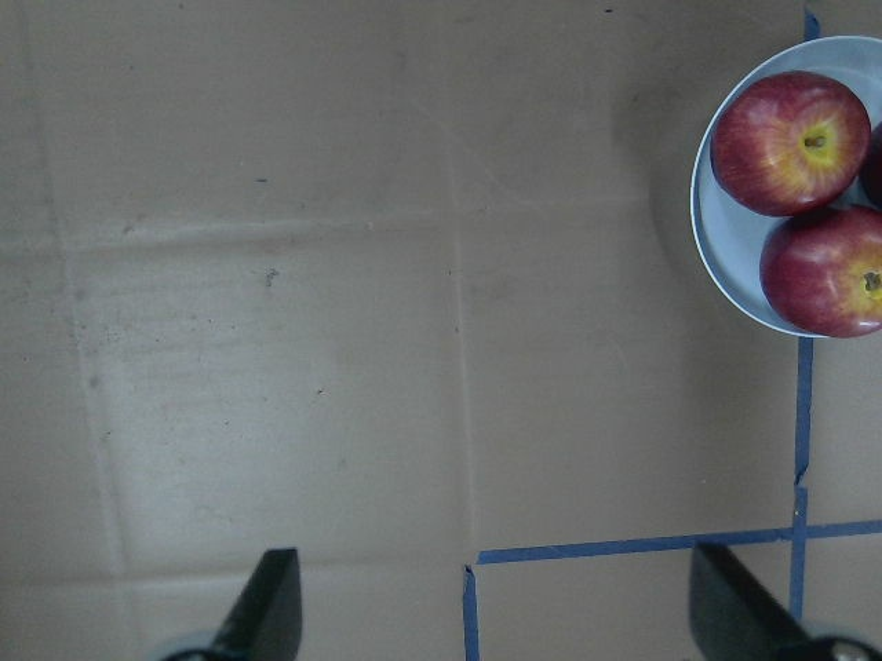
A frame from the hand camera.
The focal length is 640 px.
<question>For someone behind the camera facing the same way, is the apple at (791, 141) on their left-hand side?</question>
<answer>no</answer>
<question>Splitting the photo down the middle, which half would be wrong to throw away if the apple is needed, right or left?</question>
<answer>right</answer>
